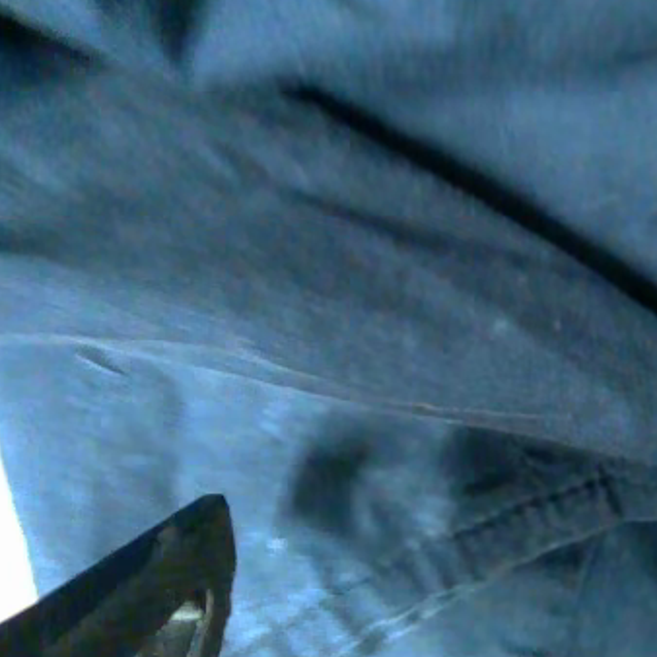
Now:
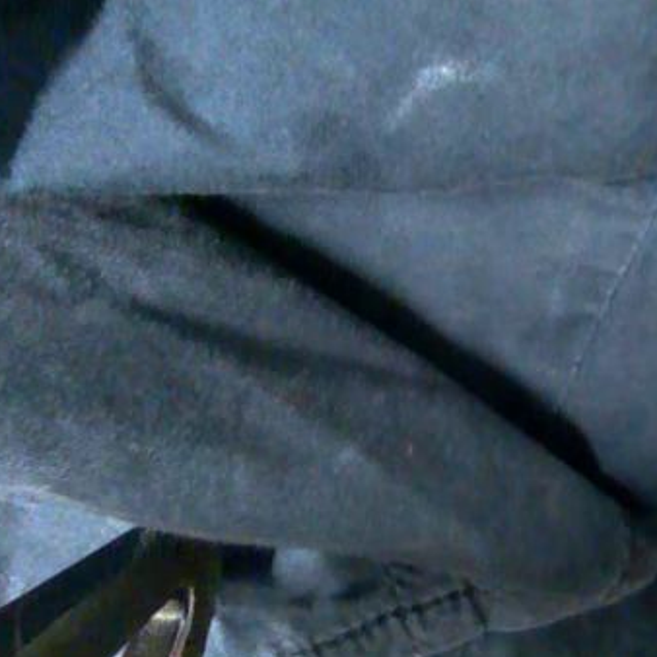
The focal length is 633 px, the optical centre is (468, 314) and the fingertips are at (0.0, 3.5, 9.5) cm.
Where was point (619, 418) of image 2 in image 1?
out of view
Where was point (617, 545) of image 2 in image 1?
out of view
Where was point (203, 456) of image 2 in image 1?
[376, 320]
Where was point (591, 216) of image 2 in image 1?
out of view
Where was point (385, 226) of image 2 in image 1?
[512, 119]
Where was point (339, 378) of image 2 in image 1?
[484, 259]
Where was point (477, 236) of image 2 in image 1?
[604, 121]
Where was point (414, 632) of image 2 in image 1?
[552, 521]
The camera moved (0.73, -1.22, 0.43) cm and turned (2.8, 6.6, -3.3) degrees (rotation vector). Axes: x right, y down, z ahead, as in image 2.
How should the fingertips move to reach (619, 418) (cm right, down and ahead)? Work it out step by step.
In image 1: out of view, so can't triangulate
Depth ~ 10.5 cm
Right of the camera = (x - centre x) * depth / focal length = (619 - 468) * 10.5 / 633 = 2.5 cm
Down from the camera = (y - centre y) * depth / focal length = (418 - 314) * 10.5 / 633 = 1.7 cm
Offset = (right, down, depth) - fingertips = (2.5, 1.7, 10.5) - (0.0, 3.5, 9.5) = (2.5, -1.8, 1.0) cm
Between the fingers? no
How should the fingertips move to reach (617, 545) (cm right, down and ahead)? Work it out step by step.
In image 1: out of view, so can't triangulate
Depth ~ 9.6 cm
Right of the camera = (x - centre x) * depth / focal length = (617 - 468) * 9.6 / 633 = 2.3 cm
Down from the camera = (y - centre y) * depth / focal length = (545 - 314) * 9.6 / 633 = 3.5 cm
Offset = (right, down, depth) - fingertips = (2.3, 3.5, 9.6) - (0.0, 3.5, 9.5) = (2.3, 0.0, 0.1) cm
Between the fingers? maybe
